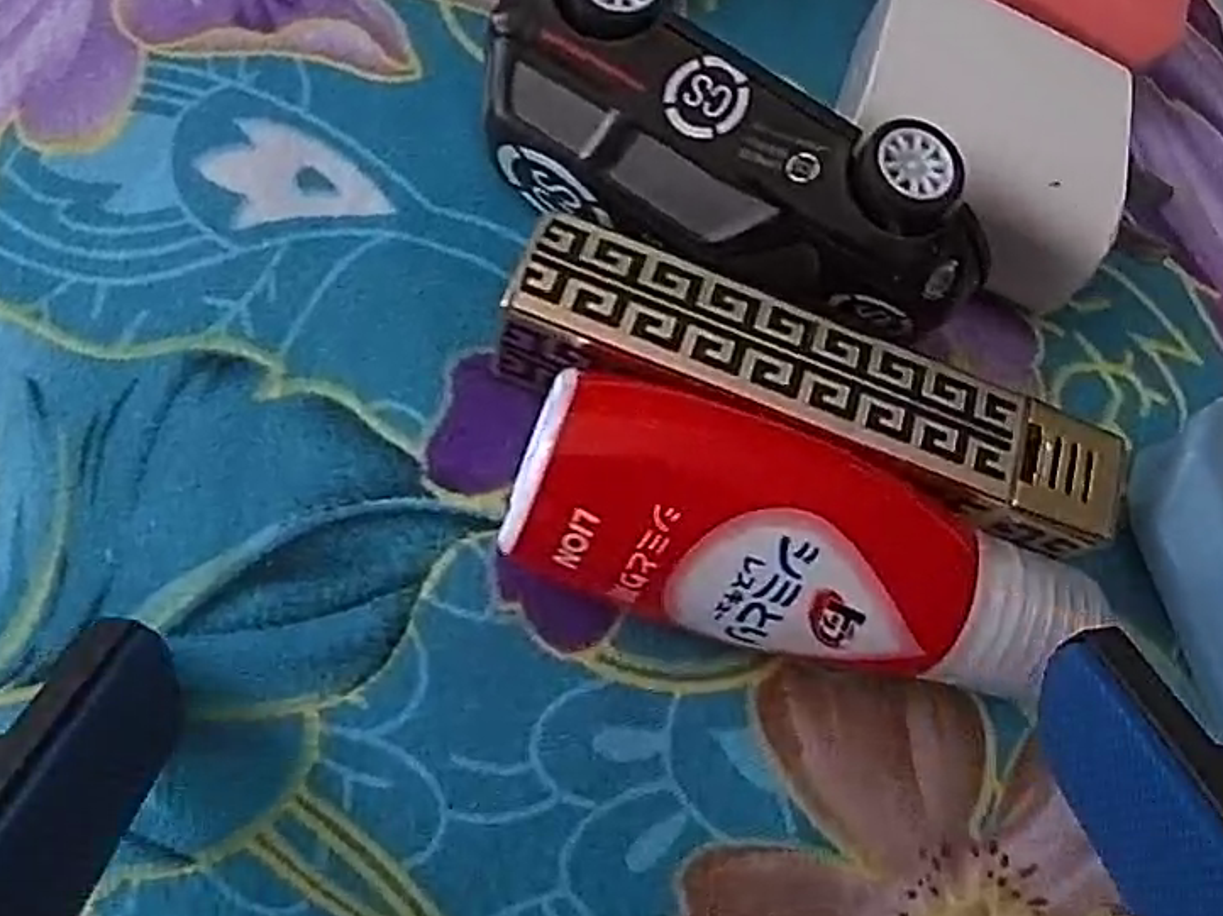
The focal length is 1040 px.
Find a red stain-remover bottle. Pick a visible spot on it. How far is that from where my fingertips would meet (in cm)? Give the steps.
Where the fingertips would meet: at (599, 594), depth: about 13.1 cm
Red stain-remover bottle: at (708, 517), depth: about 10.6 cm
Ahead = object depth - fingertip depth = 10.6 - 13.1 = -2.5 cm
Right of the fingertips: about 1.1 cm
Down from the fingertips: about -1.5 cm
Distance = sqrt(ahead^2 + right^2 + down^2) = sqrt((-2.5)^2 + 1.1^2 + (-1.5)^2) = 3.1 cm
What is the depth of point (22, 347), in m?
0.127
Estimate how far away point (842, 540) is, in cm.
10.7
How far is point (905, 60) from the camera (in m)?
0.139
